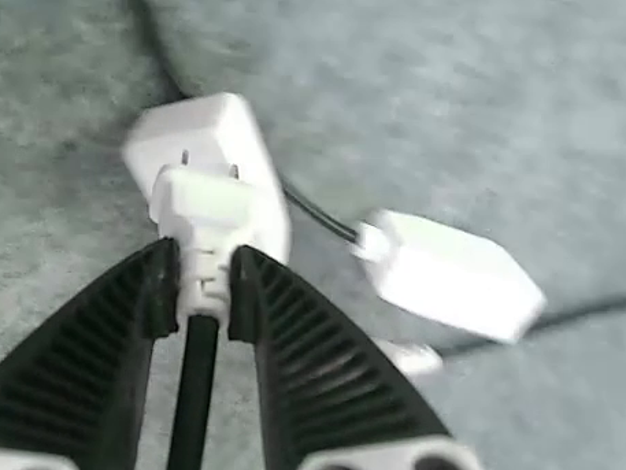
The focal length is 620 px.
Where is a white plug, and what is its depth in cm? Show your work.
Pixel: (455, 278)
Edge pixels: (355, 245), (542, 306)
Apparent span = sqrt((542 - 355)^2 + (306 - 245)^2) = 197 px
True span: about 6.4 cm
Depth = focal length * true span / apparent span = 620 * 6.4 / 197 = 20.1 cm
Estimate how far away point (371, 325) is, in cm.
22.7
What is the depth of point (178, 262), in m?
0.127
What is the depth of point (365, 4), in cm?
17.4
